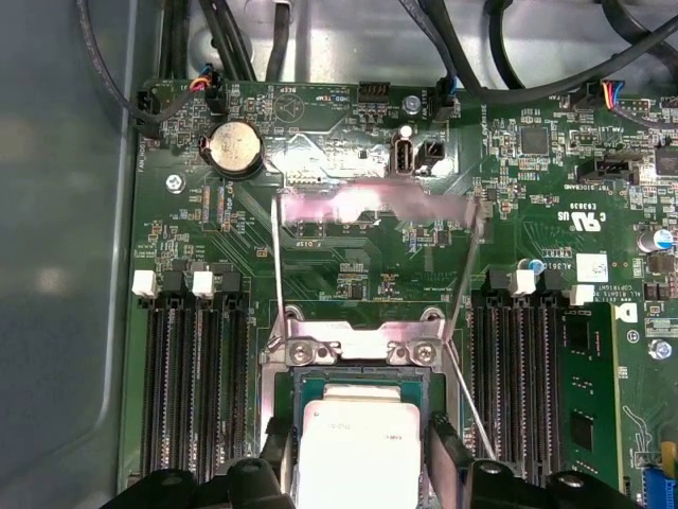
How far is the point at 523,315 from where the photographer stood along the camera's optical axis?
0.530ft

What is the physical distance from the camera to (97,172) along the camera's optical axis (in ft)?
0.474

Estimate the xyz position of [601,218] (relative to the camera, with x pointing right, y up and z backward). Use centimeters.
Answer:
(10.9, 1.6, -17.2)

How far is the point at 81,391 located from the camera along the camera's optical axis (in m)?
0.136

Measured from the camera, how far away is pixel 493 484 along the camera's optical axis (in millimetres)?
99

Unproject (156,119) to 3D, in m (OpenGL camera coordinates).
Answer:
(-0.066, 0.051, -0.153)

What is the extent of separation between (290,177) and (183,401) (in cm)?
9.5

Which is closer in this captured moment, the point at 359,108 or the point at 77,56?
the point at 77,56

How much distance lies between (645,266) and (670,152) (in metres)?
0.051

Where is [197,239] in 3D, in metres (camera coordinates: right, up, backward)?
(-0.055, 0.008, -0.165)

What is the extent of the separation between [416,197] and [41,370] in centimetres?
13.8

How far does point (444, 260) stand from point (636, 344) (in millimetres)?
85

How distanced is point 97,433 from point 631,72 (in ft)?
0.880

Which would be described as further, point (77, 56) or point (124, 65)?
point (124, 65)

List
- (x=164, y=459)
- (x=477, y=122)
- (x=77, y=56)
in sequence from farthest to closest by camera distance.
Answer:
(x=477, y=122)
(x=164, y=459)
(x=77, y=56)

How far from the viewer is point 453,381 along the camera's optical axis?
0.160 m

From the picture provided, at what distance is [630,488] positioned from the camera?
0.528 ft

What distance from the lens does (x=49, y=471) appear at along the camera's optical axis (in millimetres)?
120

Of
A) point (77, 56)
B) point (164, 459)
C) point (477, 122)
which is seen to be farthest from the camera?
point (477, 122)

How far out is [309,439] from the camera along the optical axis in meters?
0.151

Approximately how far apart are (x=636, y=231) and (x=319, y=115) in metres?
0.140

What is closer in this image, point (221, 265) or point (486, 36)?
point (221, 265)

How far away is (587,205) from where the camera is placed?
173mm
